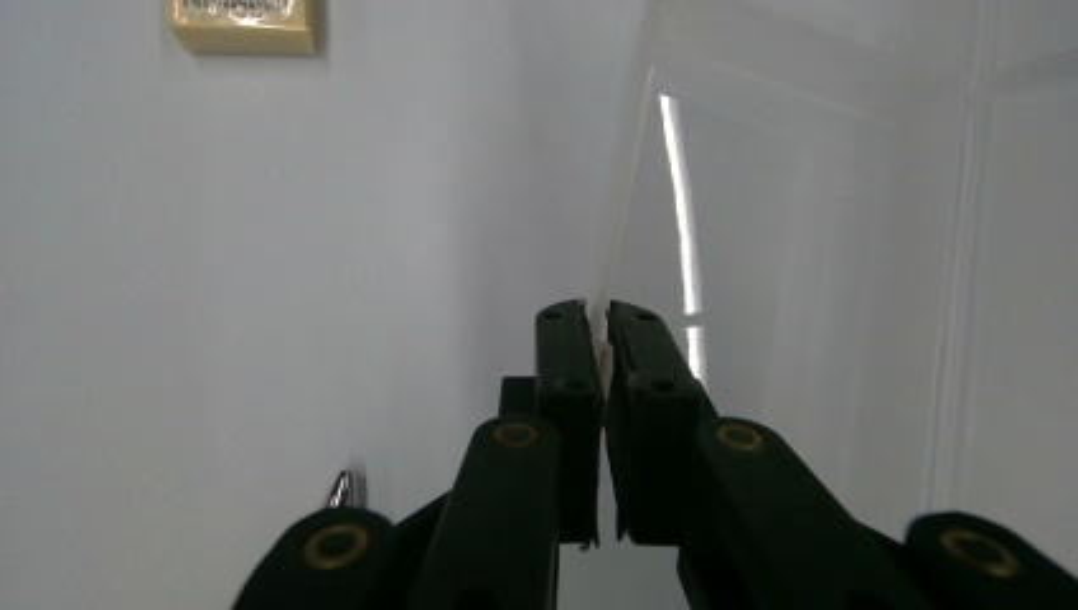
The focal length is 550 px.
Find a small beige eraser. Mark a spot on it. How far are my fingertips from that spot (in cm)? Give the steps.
Where the fingertips would meet: at (581, 337), depth ≈ 11.2 cm
Small beige eraser: at (260, 31), depth ≈ 14.0 cm
Ahead = object depth − fingertip depth = 14.0 − 11.2 = 2.8 cm
Right of the fingertips ≈ -8.0 cm
Down from the fingertips ≈ -7.6 cm
Straight-line distance = √(ahead² + right² + down²) = √(2.8² + (-8.0)² + (-7.6)²) = 11.4 cm
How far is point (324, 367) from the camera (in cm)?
14.1
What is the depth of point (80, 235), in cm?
13.6
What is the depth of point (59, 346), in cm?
13.1
